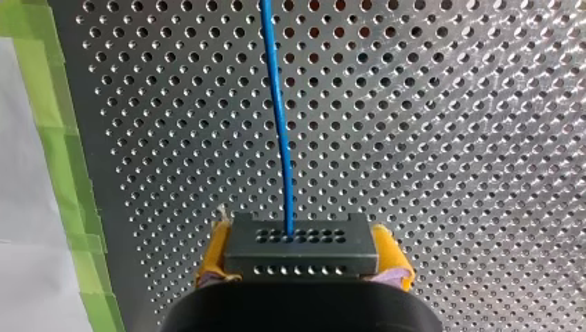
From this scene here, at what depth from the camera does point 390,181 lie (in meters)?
0.400

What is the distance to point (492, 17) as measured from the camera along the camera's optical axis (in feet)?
1.049

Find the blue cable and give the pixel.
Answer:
(279,118)

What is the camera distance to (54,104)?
0.380 meters

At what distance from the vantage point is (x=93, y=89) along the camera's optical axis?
1.216 feet

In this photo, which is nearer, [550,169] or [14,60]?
[14,60]

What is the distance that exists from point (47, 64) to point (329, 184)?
273mm

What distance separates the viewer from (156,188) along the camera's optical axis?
16.57 inches

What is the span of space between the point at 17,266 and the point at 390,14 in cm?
50.2

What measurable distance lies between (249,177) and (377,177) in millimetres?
125

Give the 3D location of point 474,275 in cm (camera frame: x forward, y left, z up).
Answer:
(45.4, -19.6, -10.7)

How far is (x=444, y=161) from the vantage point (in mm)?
385

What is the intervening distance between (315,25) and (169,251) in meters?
0.287

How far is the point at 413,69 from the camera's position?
344 millimetres

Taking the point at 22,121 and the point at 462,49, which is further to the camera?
the point at 22,121

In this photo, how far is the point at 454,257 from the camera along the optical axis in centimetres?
44.7

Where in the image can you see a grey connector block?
[300, 244]

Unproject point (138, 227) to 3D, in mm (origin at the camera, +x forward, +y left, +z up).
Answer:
(449, 168, -54)

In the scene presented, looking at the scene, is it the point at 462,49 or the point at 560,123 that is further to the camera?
the point at 560,123
